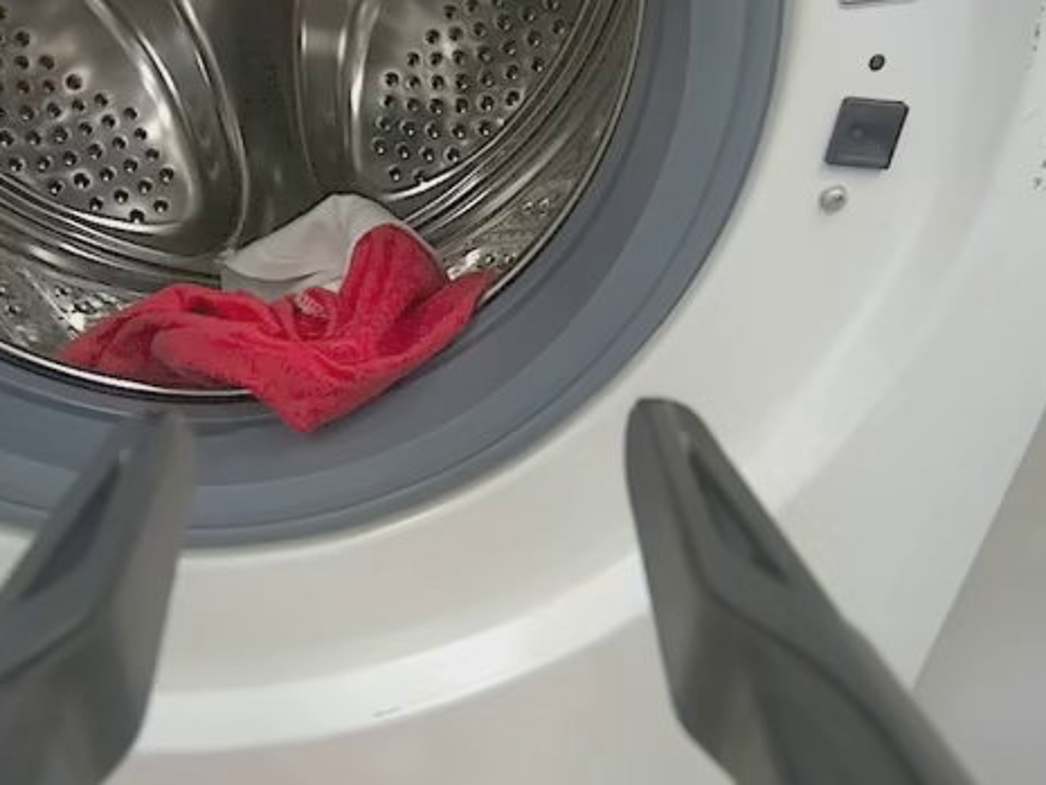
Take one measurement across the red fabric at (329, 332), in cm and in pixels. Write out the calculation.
Actual span ~ 13.7 cm
Edge pixels: (152, 384), (485, 288)
Apparent span = sqrt((485 - 152)**2 + (384 - 288)**2) = 347 px
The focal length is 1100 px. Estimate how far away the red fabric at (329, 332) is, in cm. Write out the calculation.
Depth = focal length * actual span / apparent span = 1100 * 13.7 / 347 = 43.4 cm
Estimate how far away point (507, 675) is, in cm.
41.6
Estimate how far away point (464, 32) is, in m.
0.668
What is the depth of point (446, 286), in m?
0.457
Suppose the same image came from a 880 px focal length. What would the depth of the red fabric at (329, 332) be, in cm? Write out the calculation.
Depth = focal length * actual span / apparent span = 880 * 13.7 / 347 = 34.7 cm
